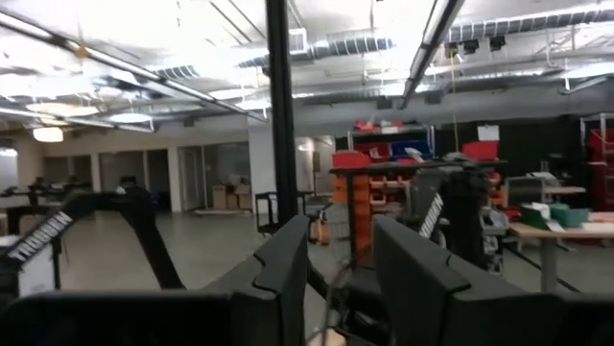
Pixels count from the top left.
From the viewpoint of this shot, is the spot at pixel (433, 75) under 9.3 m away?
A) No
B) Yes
B)

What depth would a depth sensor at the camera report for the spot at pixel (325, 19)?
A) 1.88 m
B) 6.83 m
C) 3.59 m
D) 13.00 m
C)

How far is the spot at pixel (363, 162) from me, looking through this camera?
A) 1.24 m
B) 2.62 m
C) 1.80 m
B)

